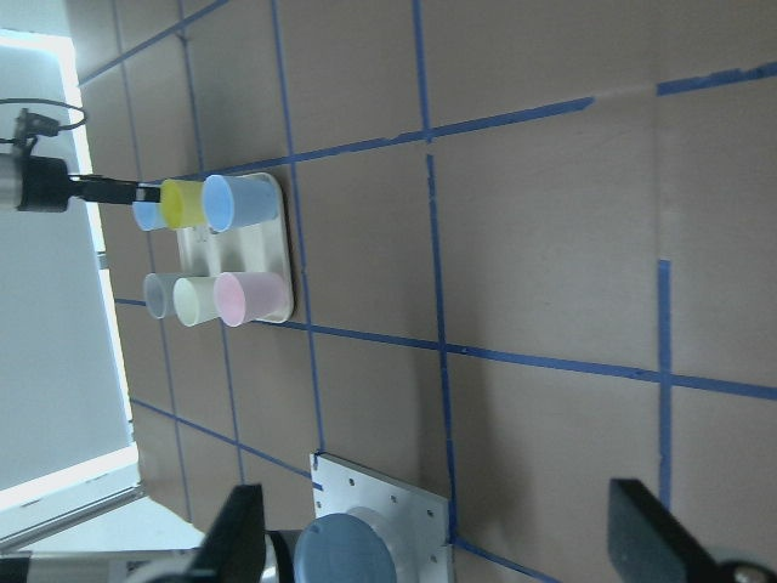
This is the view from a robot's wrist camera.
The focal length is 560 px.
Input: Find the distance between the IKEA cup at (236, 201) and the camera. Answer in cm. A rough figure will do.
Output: around 74 cm
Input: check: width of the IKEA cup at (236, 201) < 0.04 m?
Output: no
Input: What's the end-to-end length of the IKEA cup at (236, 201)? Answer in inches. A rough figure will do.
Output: around 4 in
